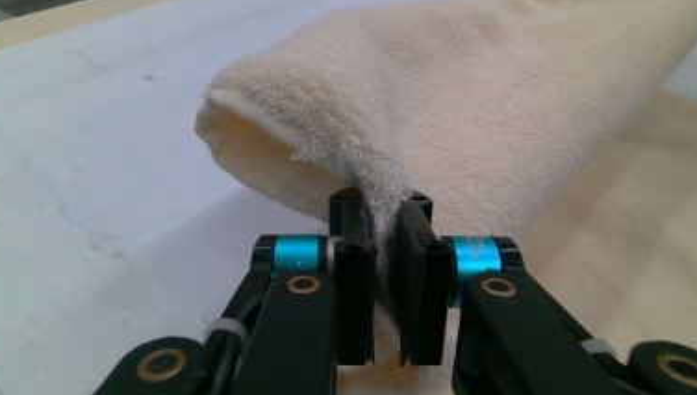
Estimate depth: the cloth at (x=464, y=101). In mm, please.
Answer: The camera is separated from the cloth at (x=464, y=101) by 171mm.
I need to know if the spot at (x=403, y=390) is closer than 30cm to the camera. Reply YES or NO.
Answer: YES
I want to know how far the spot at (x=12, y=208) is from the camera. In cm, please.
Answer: The distance between the lens and the spot at (x=12, y=208) is 20cm.
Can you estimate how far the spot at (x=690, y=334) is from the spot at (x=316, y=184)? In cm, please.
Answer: From the spot at (x=316, y=184) to the spot at (x=690, y=334) it is 20cm.
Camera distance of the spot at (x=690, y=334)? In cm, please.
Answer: The distance from the camera to the spot at (x=690, y=334) is 20cm.
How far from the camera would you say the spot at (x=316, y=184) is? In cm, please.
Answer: From the lens, the spot at (x=316, y=184) is about 15cm away.
